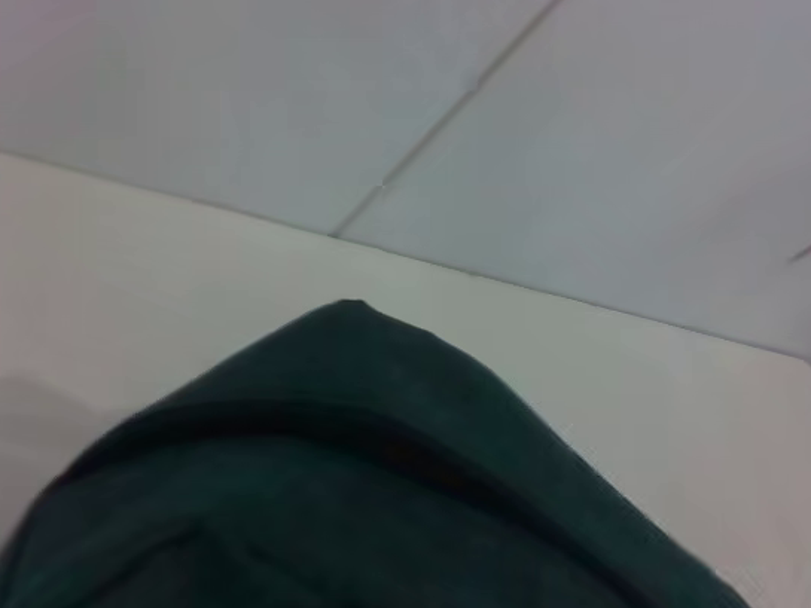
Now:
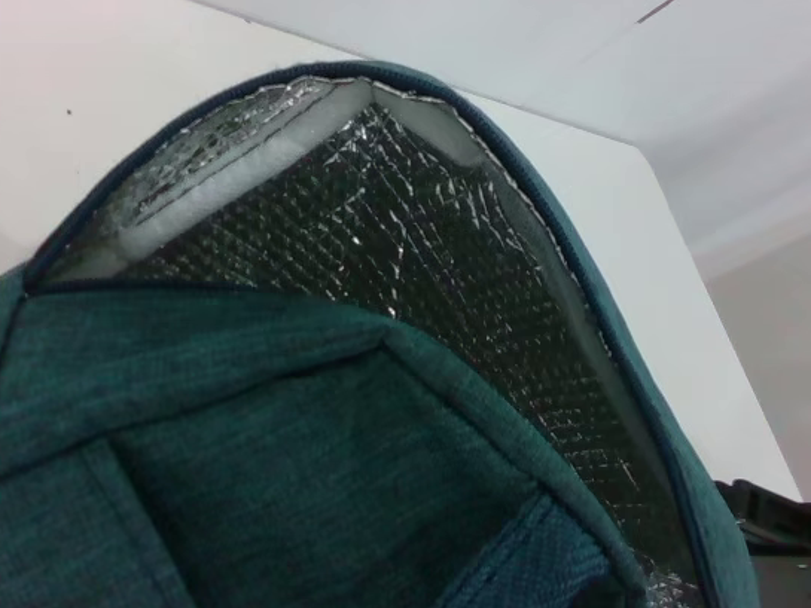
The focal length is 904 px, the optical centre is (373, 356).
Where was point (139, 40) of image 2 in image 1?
[386, 291]
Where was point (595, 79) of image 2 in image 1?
[756, 305]
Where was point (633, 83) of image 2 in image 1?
[793, 308]
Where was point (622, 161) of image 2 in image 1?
[790, 374]
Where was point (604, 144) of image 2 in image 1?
[771, 359]
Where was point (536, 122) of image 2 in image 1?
[703, 341]
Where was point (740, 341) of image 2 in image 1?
out of view
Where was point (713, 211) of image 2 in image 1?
out of view
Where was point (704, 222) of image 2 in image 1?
out of view
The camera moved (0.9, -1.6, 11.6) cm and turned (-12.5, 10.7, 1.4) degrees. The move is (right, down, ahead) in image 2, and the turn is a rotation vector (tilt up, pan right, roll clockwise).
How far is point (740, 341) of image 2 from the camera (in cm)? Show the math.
In image 1: out of view, so can't triangulate
Depth by eye: about 162.5 cm
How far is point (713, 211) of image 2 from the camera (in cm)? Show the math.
In image 1: out of view, so can't triangulate
Depth by eye: about 115.6 cm
